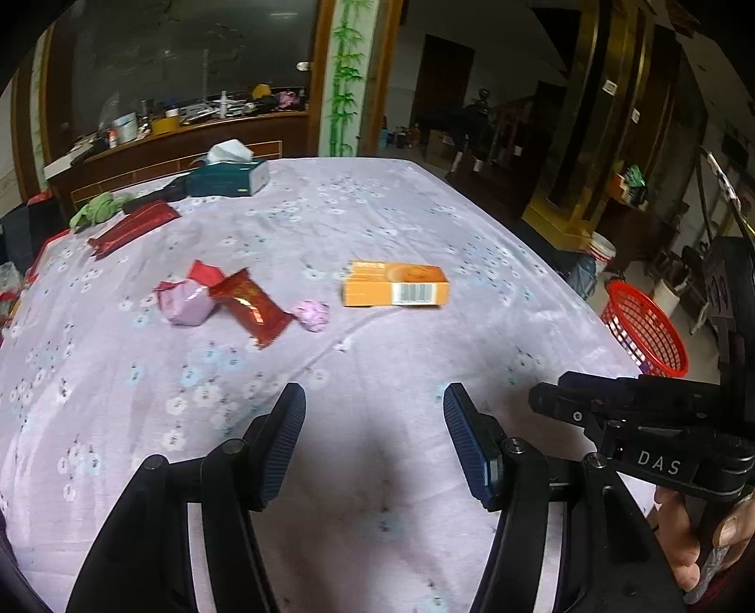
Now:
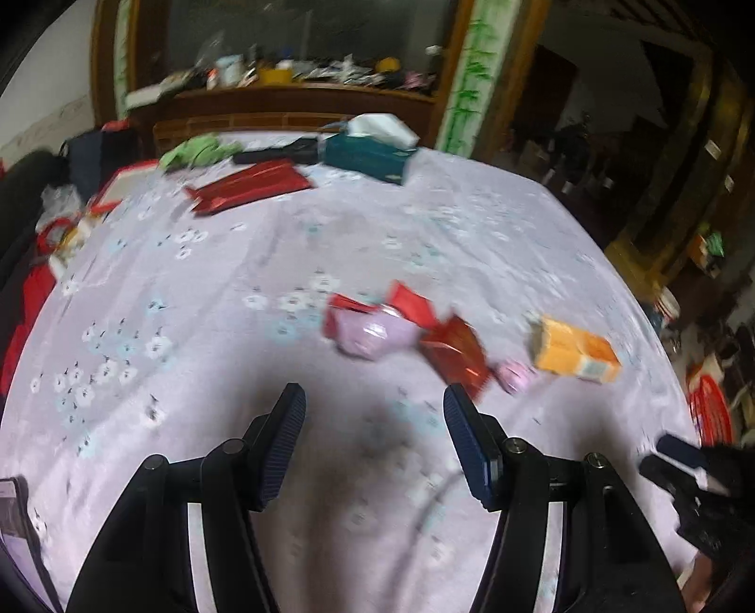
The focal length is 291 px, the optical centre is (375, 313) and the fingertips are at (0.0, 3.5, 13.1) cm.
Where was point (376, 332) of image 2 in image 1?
[179, 299]
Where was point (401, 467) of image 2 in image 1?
[206, 398]
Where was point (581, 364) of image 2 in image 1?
[395, 292]
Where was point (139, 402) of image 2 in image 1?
[55, 385]
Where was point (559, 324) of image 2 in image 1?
[373, 263]
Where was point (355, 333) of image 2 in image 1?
[168, 305]
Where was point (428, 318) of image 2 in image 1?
[218, 280]
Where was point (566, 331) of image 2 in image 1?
[377, 267]
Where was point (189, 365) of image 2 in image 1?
[83, 353]
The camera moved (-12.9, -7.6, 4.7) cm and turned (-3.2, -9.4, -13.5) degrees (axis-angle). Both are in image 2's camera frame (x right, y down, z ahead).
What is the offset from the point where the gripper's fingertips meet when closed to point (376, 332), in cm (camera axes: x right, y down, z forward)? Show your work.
Match in image 1: (179, 299)
Lens distortion: too large to triangulate
Depth ≈ 19.5 cm
Right of the camera = (x - centre x) * depth / focal length = (376 - 375) * 19.5 / 291 = 0.1 cm
Down from the camera = (y - centre y) * depth / focal length = (332 - 313) * 19.5 / 291 = 1.3 cm
From the fingertips = (right, down, depth) - fingertips = (0.1, 1.3, 19.5) - (0.0, 3.5, 13.1) = (0.1, -2.2, 6.4) cm
Between the fingers? no
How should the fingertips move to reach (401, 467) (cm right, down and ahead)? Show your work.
Match in image 1: (206, 398)
Lens distortion: too large to triangulate
Depth ≈ 17.3 cm
Right of the camera ≈ 1.7 cm
Down from the camera ≈ 10.2 cm
From the fingertips = (right, down, depth) - fingertips = (1.7, 10.2, 17.3) - (0.0, 3.5, 13.1) = (1.7, 6.7, 4.2) cm
Between the fingers? no
